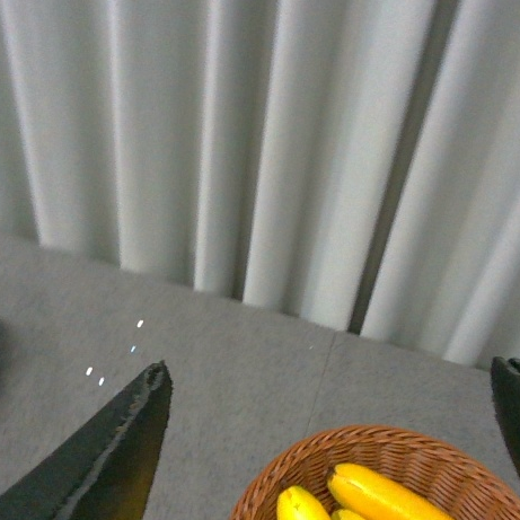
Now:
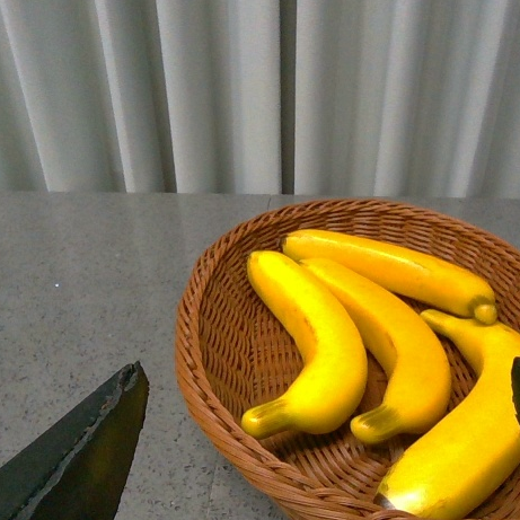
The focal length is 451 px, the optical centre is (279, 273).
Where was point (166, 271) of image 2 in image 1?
[207, 440]
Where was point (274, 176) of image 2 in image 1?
[344, 311]
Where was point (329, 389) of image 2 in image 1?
out of view
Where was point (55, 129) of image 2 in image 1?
[140, 217]
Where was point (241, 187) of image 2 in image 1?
[308, 312]
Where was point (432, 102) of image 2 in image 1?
out of view
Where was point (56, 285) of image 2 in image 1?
hidden
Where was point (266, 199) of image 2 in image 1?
[330, 336]
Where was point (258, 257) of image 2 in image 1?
[297, 504]
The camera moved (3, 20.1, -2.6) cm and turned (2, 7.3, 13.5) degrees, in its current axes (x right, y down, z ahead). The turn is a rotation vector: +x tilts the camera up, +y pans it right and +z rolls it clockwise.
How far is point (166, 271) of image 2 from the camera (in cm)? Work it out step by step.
Same point in image 1: (207, 440)
Lens distortion: small
With the camera's turn undone = (207, 440) rotated by (-2, -7.3, -13.5) degrees = (191, 482)
Shift in y = 482 - 271 = 211 px
Pixels from centre = 482 - 273 = 209 px
Depth = (focal length · move down - pixels from centre · move ahead) / shift = (451 · 20.1 - 209 · (-2.6)) / 211 = (9065.1 - (-543.4)) / 211 = 9608.5 / 211 = 45.5 cm
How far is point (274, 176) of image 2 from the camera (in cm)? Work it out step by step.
Same point in image 1: (344, 311)
Lens distortion: small
With the camera's turn undone = (344, 311) rotated by (-2, -7.3, -13.5) degrees = (296, 317)
Shift in y = 317 - 176 = 141 px
Pixels from centre = 317 - 273 = 44 px
Depth = (focal length · move down - pixels from centre · move ahead) / shift = (451 · 20.1 - 44 · (-2.6)) / 141 = (9065.1 - (-114.4)) / 141 = 9179.5 / 141 = 65.1 cm
